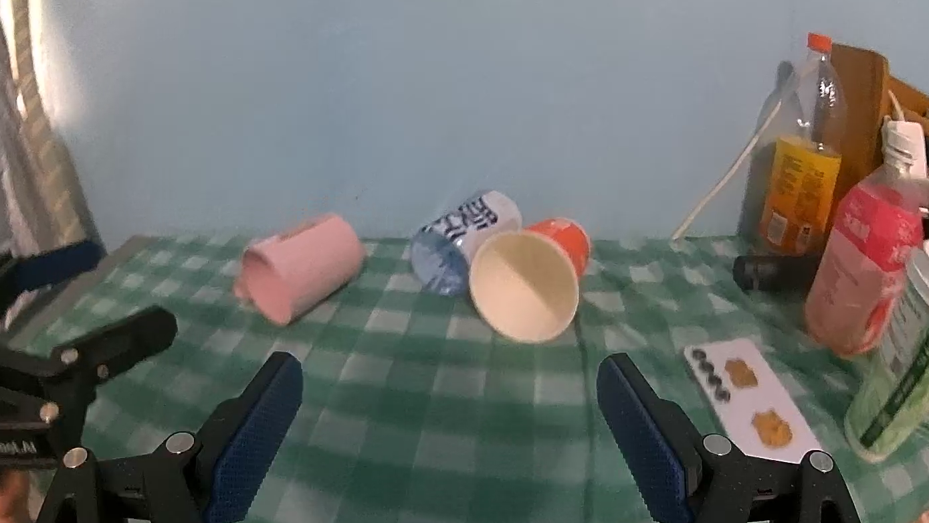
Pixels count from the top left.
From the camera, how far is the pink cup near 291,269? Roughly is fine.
Approximately 31 centimeters.
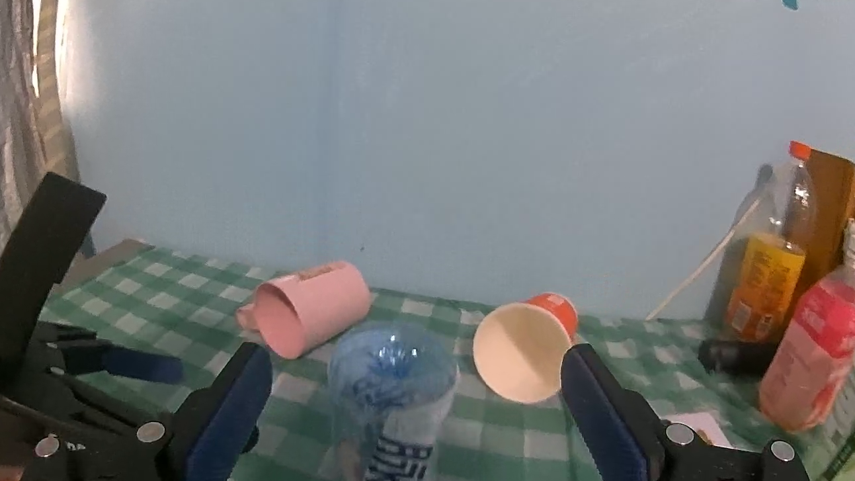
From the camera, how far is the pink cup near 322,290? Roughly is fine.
Approximately 36 centimeters.
